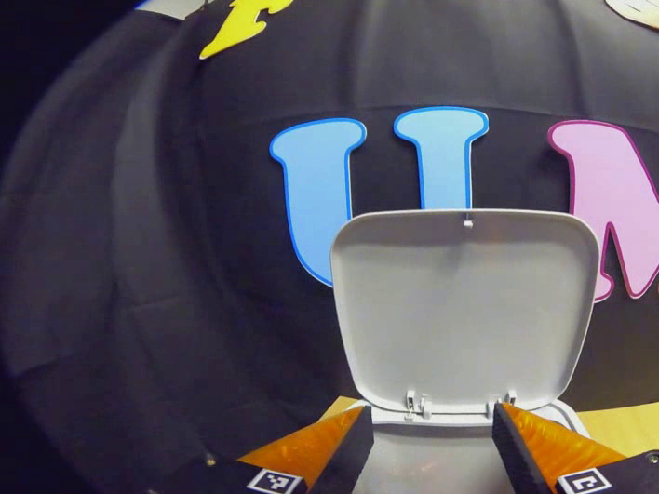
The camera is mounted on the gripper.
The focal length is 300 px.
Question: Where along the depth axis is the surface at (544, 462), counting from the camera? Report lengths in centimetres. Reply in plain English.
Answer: Looks like 5.3 centimeters.

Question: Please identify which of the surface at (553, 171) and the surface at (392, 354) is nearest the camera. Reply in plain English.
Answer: Should be the surface at (392, 354).

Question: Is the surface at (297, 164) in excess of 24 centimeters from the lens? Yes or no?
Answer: yes

